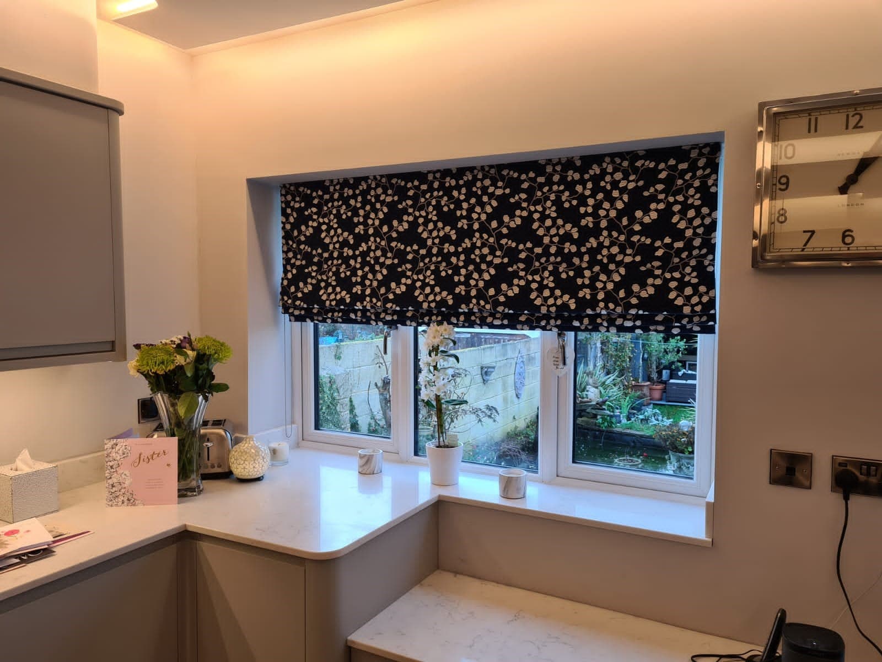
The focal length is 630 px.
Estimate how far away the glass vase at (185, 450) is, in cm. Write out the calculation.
Endpoints: (181, 396), (178, 495)
Actual size ≈ 31.9 cm
Apparent size = sqrt((181 - 178)^2 + (495 - 396)^2) = 99 px
Distance = focal length * actual size / apparent size = 630 * 31.9 / 99 = 203.0 cm
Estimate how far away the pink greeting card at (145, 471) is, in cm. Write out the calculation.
Endpoints: (105, 471), (177, 471)
Actual size ≈ 22.6 cm
Apparent size = 177 - 105 = 72 px
Distance = focal length * actual size / apparent size = 630 * 22.6 / 72 = 197.8 cm
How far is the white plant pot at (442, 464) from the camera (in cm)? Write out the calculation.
Endpoints: (435, 442), (435, 485)
Actual size ≈ 14.7 cm
Apparent size = 485 - 442 = 43 px
Distance = focal length * actual size / apparent size = 630 * 14.7 / 43 = 215.4 cm
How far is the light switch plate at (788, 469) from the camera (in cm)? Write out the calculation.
Endpoints: (769, 469), (812, 469)
Actual size ≈ 10.8 cm
Apparent size = 812 - 769 = 43 px
Distance = focal length * actual size / apparent size = 630 * 10.8 / 43 = 158.2 cm
